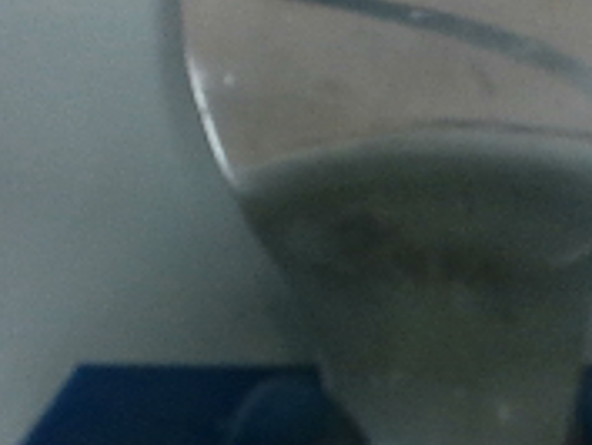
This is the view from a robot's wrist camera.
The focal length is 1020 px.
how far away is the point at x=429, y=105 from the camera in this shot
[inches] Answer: 3.6 inches
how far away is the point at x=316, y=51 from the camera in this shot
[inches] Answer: 3.7 inches
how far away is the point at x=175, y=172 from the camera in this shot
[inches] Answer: 4.2 inches
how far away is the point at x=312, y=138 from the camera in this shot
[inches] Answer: 3.7 inches
